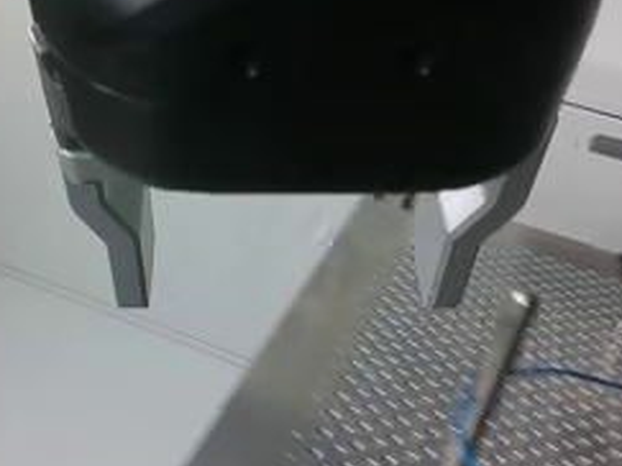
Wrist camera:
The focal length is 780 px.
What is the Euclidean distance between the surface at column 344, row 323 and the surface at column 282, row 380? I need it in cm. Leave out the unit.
9

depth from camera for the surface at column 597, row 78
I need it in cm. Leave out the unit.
128

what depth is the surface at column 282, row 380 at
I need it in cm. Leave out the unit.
51

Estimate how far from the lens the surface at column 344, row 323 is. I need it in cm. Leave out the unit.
59

